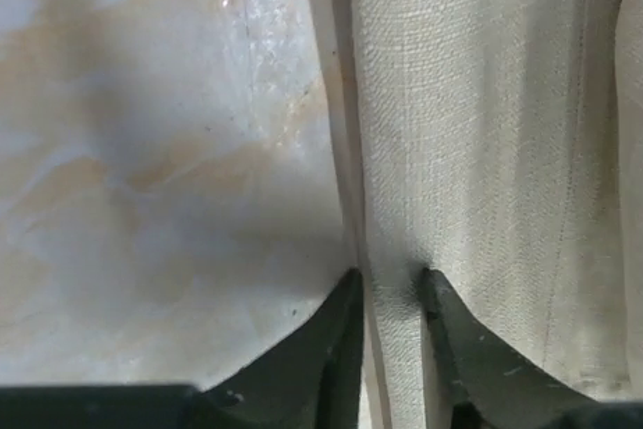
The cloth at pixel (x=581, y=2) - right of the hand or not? yes
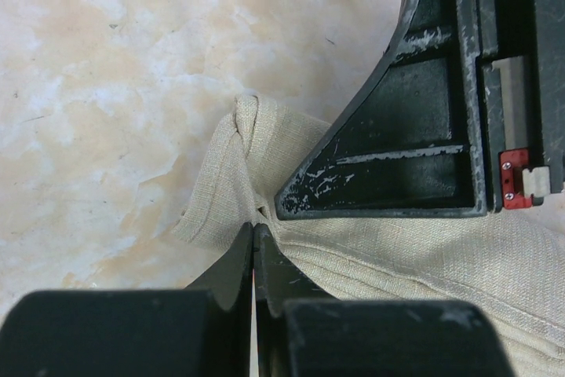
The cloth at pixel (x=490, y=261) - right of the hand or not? yes
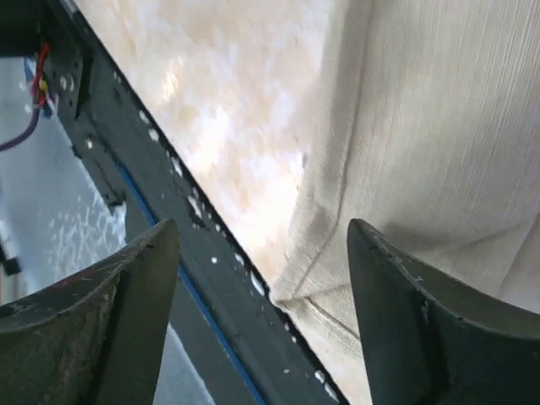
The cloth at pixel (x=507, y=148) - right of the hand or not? yes
